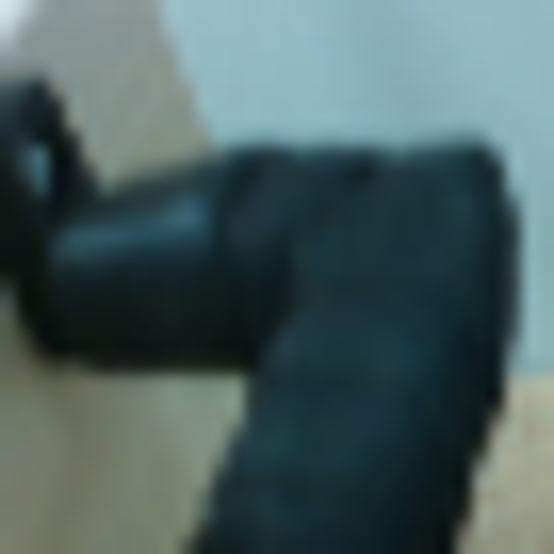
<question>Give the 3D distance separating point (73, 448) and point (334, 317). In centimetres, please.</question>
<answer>Straight line: 7.8cm.</answer>
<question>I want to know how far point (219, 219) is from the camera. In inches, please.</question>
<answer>About 9.6in.</answer>
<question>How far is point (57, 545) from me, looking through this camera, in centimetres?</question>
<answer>It's about 26.6cm away.</answer>
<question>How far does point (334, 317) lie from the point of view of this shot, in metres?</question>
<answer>It's roughly 0.210m from the lens.</answer>
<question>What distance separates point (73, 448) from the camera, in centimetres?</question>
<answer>27.3cm.</answer>
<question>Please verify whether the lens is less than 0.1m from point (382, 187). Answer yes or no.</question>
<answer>no</answer>
